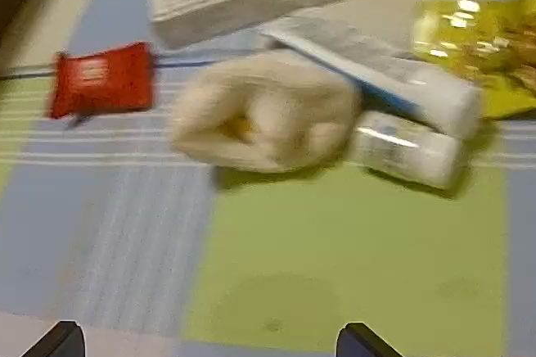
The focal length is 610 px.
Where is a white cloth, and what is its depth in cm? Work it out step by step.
Position in the image: (268, 111)
Edge pixels: (172, 110), (358, 110)
Size in pixels = 358 − 172 = 186 px
Real size ≈ 9.1 cm
Depth = focal length × real size ÷ size in pixels = 610 × 9.1 ÷ 186 = 29.8 cm
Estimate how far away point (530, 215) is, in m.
0.257
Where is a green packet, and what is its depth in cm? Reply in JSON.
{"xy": [528, 48], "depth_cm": 28.4}
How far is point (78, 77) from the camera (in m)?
0.368
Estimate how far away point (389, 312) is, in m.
0.256
